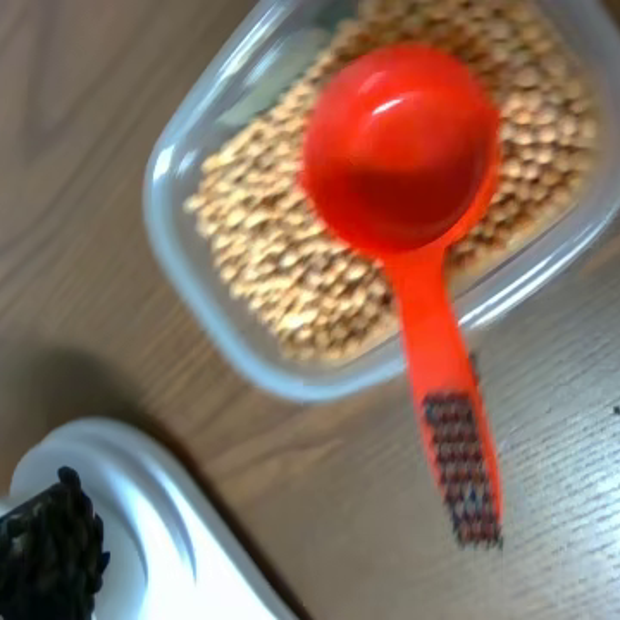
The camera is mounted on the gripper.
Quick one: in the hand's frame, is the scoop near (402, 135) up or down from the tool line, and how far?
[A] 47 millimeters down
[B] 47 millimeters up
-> B
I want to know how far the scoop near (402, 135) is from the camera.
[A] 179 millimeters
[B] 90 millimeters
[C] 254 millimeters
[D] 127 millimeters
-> A
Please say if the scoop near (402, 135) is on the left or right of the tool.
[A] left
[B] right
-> B
